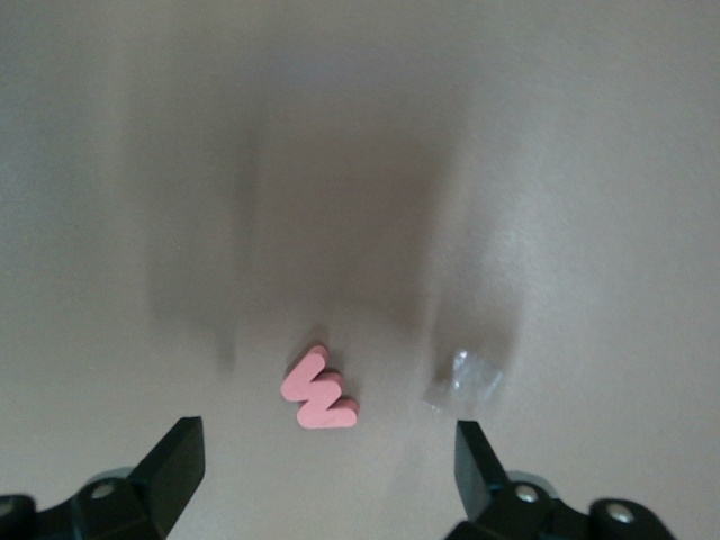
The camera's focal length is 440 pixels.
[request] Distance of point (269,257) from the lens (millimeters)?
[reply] The depth is 182 mm.
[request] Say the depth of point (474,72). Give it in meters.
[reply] Roughly 0.160 m from the viewpoint.
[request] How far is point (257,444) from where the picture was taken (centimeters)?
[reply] 20.1 cm.
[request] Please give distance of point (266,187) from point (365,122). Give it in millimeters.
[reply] My estimate is 47 mm.
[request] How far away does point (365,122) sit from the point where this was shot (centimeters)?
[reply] About 16.7 cm from the camera.
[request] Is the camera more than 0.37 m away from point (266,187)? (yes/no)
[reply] No
